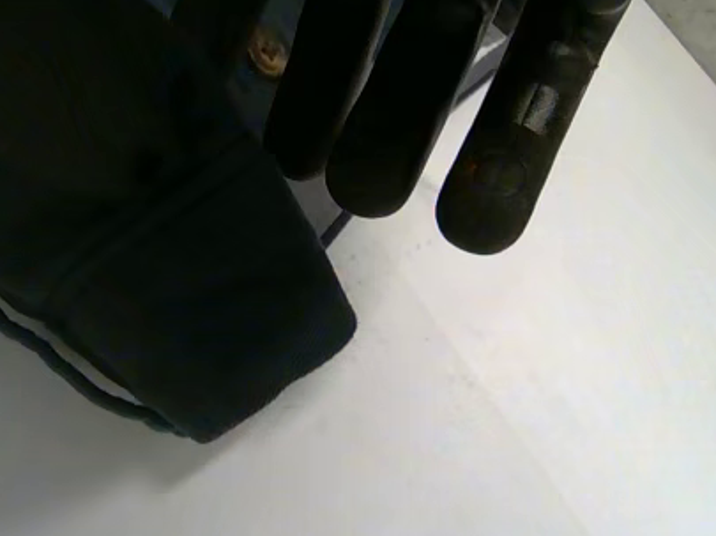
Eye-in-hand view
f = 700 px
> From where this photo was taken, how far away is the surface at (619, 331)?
302 mm.
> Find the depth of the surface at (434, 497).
194 mm.
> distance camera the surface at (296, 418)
177 mm.
